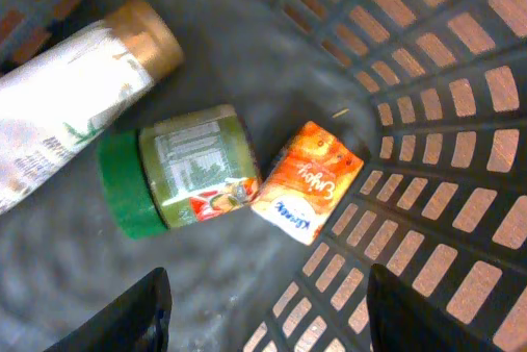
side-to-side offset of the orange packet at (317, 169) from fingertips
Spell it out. Right three centimetres.
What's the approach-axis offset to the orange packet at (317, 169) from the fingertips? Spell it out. Fifteen centimetres.
